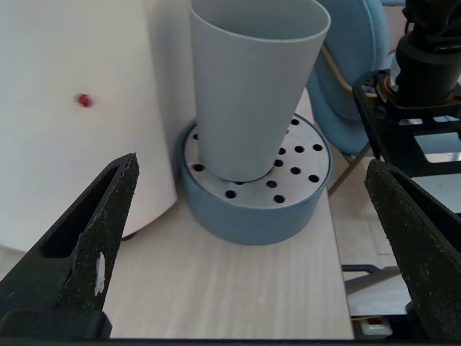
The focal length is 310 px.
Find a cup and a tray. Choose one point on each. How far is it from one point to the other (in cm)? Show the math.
Cup: pixel (253, 86), depth ≈ 17.2 cm
Tray: pixel (253, 211), depth ≈ 22.4 cm
Difference across the image ≈ 7.4 cm
Depth difference = 22.4 - 17.2 = 5.2 cm
Total distance = sqrt(difference across the image^2 + depth difference^2) = sqrt(7.4^2 + 5.2^2) = 9.0 cm
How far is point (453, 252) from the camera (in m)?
0.08
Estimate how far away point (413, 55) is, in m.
0.40
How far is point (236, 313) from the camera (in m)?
0.22
